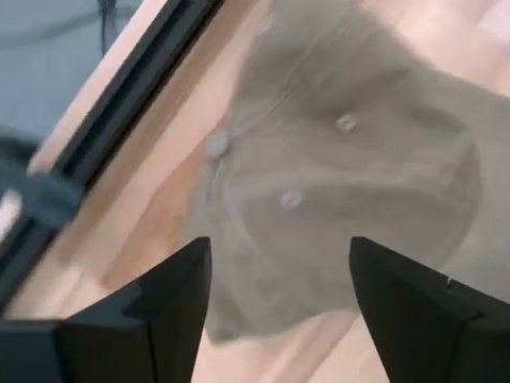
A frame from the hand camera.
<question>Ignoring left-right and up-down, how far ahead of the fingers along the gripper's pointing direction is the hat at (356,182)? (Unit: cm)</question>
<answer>Measured along the approach axis, the fingertips are short of the hat at (356,182) by 4.6cm.</answer>
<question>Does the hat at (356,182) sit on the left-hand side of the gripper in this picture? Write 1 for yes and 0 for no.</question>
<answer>0</answer>
